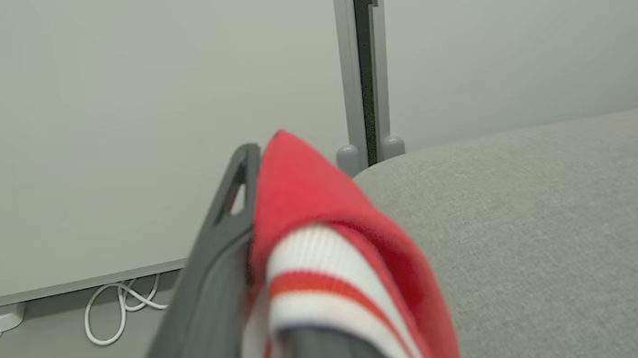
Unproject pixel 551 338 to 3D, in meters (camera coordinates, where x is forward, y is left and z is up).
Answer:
(0.276, -0.132, -0.091)

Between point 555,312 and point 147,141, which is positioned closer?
point 555,312

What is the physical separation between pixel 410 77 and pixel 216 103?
0.325 meters

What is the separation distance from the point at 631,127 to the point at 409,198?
9.46 inches

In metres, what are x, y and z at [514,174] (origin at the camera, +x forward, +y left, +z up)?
(0.428, -0.176, 0.005)

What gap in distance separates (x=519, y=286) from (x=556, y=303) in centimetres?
2.4

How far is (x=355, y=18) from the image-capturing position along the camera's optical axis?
69.0cm

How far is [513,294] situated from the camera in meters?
0.309

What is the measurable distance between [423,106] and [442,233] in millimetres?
450

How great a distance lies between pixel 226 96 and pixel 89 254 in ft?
1.278

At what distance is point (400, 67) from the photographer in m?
0.741

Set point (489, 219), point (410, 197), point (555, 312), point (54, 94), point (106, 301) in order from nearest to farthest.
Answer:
point (555, 312) < point (489, 219) < point (410, 197) < point (54, 94) < point (106, 301)

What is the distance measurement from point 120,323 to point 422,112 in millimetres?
668

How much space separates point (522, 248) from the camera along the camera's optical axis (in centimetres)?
34.1

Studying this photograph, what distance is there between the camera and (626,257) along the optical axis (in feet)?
1.032

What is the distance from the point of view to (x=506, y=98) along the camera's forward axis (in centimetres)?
80.7

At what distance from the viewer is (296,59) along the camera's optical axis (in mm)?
695

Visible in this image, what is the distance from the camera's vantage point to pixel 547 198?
383 millimetres

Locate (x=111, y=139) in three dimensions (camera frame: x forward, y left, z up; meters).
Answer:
(0.690, 0.339, 0.063)

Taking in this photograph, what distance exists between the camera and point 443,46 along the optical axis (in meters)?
0.737

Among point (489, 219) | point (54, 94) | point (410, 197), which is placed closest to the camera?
point (489, 219)

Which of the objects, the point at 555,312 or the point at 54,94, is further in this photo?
the point at 54,94

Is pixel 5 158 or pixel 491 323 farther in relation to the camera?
pixel 5 158
